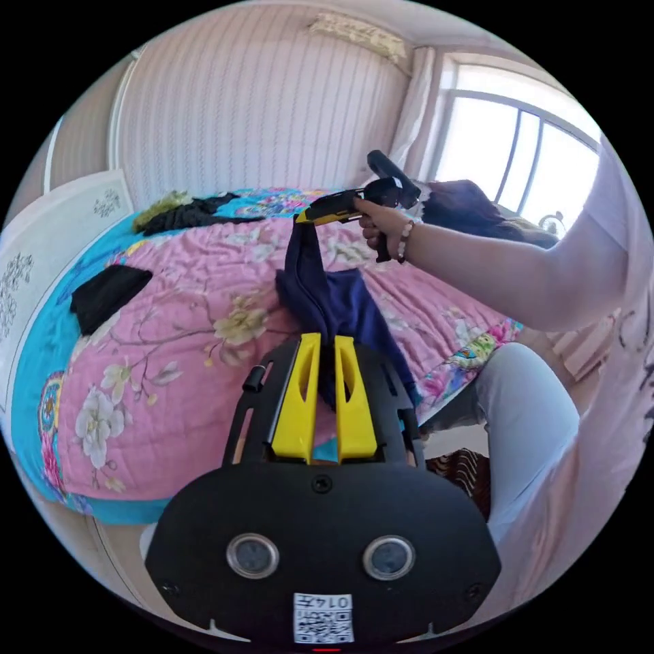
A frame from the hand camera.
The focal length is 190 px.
Question: The spot at (214, 422) — depth?
[A] 7.5 inches
[B] 16.3 inches
Answer: A

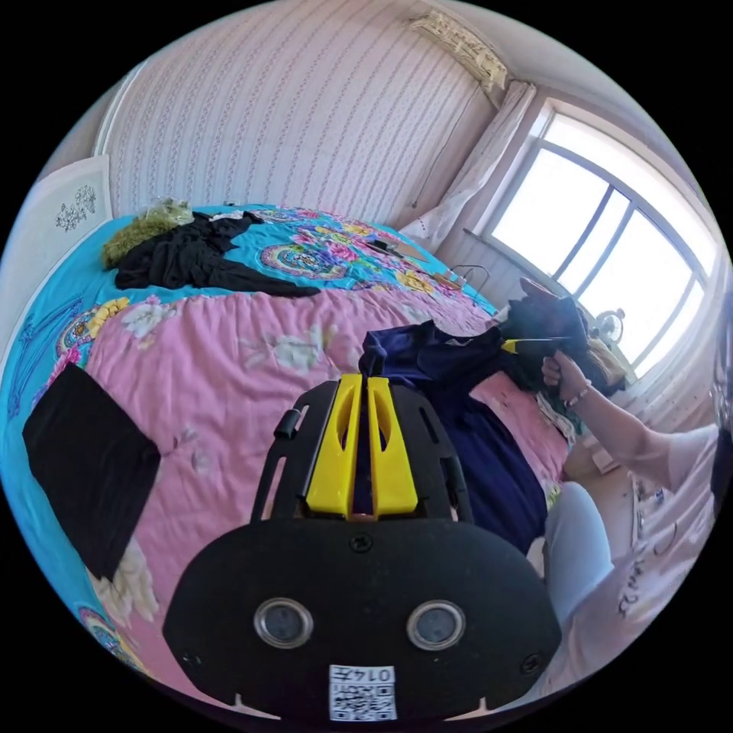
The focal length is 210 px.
Question: The spot at (395, 481) — depth?
[A] 1.7 inches
[B] 2.6 inches
[C] 1.1 inches
[D] 4.1 inches
Answer: B

